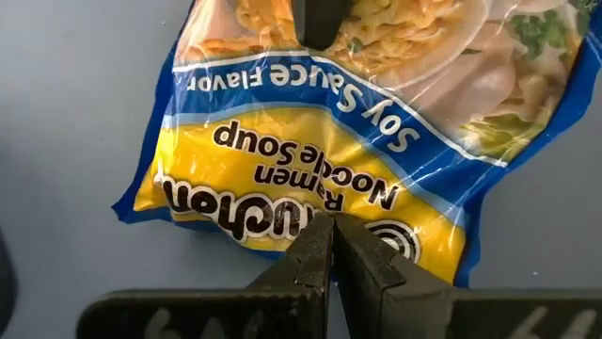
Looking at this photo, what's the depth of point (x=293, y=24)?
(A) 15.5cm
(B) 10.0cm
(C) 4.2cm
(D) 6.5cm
(B) 10.0cm
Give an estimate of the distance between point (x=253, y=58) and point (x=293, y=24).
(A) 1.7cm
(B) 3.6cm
(A) 1.7cm
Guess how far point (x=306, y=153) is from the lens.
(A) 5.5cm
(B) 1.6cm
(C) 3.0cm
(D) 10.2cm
(D) 10.2cm
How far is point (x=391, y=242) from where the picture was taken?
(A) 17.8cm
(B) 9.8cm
(B) 9.8cm
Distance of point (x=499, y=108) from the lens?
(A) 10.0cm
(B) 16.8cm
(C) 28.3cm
(A) 10.0cm
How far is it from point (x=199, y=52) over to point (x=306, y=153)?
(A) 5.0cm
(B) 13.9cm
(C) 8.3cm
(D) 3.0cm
(A) 5.0cm
